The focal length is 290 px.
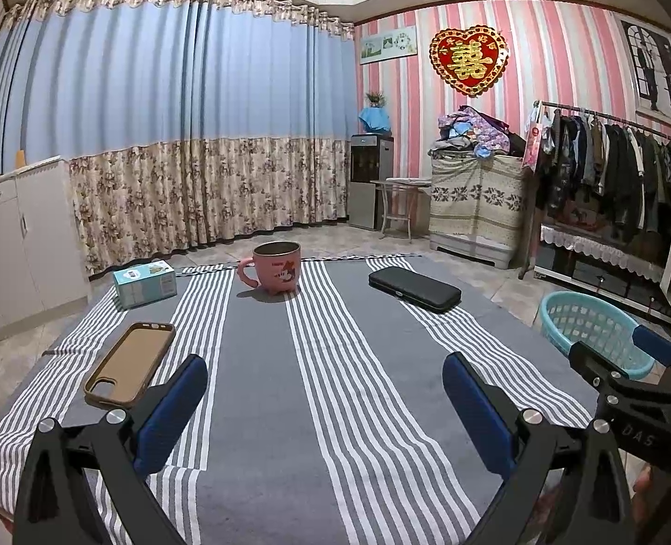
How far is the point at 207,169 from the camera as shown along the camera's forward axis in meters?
2.184

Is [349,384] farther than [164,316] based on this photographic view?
No

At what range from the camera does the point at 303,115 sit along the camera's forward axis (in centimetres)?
263.7

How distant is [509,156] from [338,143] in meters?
1.893

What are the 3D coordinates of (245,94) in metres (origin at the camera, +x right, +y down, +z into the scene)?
(-0.802, -1.629, 2.165)

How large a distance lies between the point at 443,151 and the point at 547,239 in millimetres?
1087

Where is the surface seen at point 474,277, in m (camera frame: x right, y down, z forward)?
(0.971, 0.032, 1.845)

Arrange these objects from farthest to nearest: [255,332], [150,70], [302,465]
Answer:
[150,70], [255,332], [302,465]

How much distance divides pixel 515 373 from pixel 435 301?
174 mm

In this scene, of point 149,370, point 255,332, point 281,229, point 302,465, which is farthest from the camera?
point 281,229

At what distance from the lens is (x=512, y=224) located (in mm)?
1874

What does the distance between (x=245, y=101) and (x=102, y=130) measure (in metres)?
1.299

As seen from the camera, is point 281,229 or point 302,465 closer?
point 302,465

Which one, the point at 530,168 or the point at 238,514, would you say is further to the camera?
the point at 530,168

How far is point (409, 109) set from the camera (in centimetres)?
265.4

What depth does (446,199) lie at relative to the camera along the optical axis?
2199 mm

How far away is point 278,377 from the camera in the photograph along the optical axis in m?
0.280

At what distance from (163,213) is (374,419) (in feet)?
7.772

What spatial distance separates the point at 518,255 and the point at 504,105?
1360 mm

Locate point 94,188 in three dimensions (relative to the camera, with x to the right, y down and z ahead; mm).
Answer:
(-1805, -646, 1528)

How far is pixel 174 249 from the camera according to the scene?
7.231 feet

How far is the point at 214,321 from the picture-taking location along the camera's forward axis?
14.82 inches

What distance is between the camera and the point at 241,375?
27.8 centimetres
